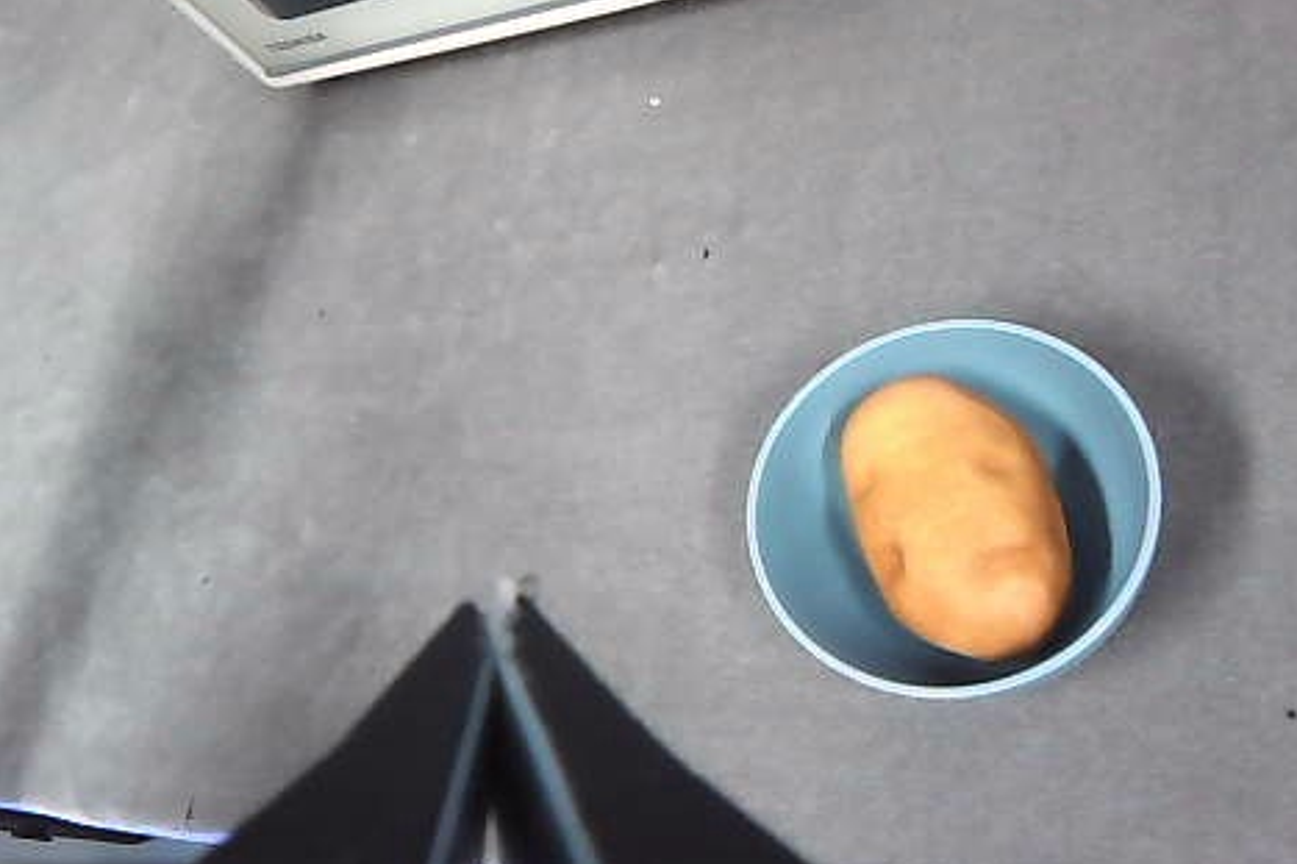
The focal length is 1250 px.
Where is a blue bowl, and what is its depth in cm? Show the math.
Location: (1034, 376)
Edges: (748, 509), (1159, 509)
Size in pixels = 1159 - 748 = 411 px
Real size: about 12.0 cm
Distance from the camera = focal length * real size / size in pixels = 1250 * 12.0 / 411 = 36.5 cm
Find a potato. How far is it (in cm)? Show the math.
Location: (962, 529)
Edges: (923, 375), (993, 658)
Size in pixels = sqrt((993 - 923)^2 + (658 - 375)^2) = 292 px
Real size: about 8.9 cm
Distance from the camera = focal length * real size / size in pixels = 1250 * 8.9 / 292 = 38.1 cm
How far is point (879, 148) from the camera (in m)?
0.508
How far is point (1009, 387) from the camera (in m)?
0.403
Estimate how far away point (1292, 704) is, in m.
0.359
